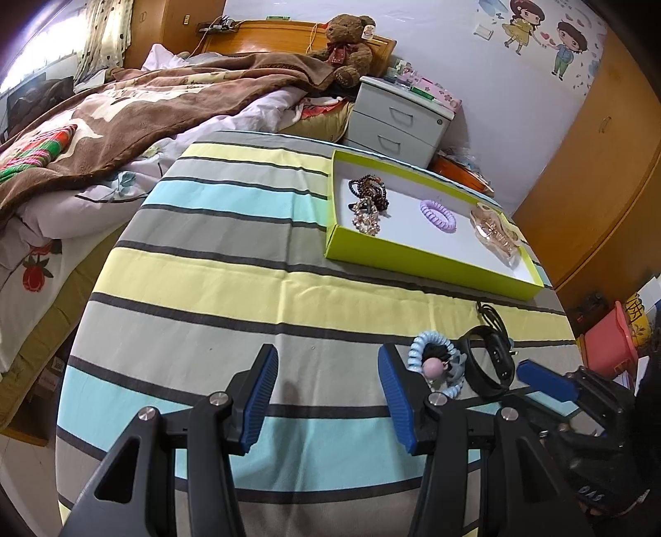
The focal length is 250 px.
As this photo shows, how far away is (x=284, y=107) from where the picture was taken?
0.623 m

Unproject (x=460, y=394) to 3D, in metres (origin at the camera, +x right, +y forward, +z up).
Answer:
(0.101, 0.159, -0.083)

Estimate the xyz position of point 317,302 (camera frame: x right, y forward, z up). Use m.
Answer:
(-0.006, 0.177, -0.013)

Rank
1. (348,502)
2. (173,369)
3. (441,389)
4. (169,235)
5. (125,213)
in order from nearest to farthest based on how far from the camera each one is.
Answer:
(348,502)
(173,369)
(441,389)
(169,235)
(125,213)

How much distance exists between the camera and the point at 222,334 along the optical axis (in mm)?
145

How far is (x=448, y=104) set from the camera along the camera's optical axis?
2.913 ft

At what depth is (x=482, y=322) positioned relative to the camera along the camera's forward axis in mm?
210

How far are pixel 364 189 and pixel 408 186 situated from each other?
0.265 ft

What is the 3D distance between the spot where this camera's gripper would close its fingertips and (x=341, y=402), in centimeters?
3.8

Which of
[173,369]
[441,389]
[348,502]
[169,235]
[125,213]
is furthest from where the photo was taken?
[125,213]

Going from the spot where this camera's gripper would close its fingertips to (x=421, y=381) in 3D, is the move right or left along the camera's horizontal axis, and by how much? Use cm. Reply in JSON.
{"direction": "right", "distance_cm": 3.6}

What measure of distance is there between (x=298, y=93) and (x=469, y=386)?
3.181 feet

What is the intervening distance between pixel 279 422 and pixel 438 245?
0.764ft

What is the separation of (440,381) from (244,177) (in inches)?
10.45

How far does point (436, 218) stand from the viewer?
276 millimetres

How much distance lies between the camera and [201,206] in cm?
20.6

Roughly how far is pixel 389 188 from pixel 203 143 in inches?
10.20

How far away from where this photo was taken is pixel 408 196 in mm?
305

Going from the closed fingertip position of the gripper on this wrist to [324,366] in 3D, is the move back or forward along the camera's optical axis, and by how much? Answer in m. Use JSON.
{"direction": "forward", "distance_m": 0.021}

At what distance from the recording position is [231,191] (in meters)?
0.227

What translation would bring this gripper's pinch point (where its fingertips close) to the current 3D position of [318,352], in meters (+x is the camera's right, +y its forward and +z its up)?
(-0.005, 0.025, -0.008)

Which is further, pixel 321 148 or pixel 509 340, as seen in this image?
pixel 321 148

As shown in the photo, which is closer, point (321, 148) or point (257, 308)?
point (257, 308)

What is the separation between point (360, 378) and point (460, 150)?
1413 mm

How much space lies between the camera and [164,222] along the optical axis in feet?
0.603

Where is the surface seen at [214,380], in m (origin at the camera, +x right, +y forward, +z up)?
(-0.064, 0.128, -0.055)

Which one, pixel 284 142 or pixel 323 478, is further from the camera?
pixel 284 142
